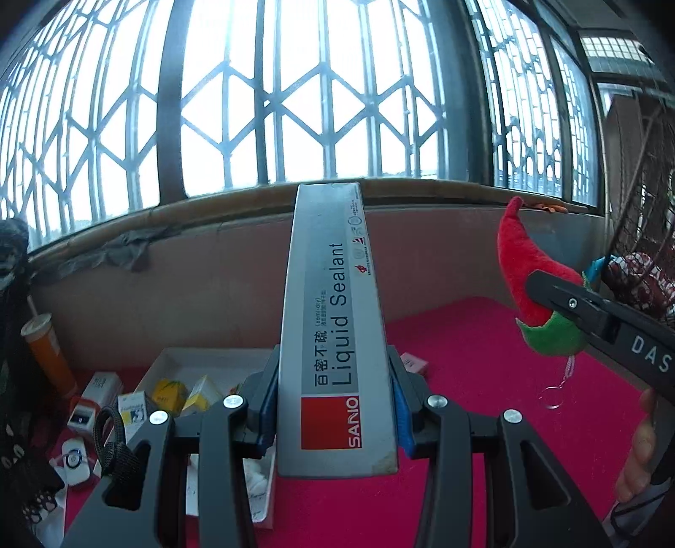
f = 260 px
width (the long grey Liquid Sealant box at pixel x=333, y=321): 4.1 cm
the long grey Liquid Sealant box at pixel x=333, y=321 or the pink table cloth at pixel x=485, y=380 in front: the long grey Liquid Sealant box
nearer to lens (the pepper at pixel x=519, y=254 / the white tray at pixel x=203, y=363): the pepper
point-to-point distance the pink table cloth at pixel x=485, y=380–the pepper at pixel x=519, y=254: 32.3 cm
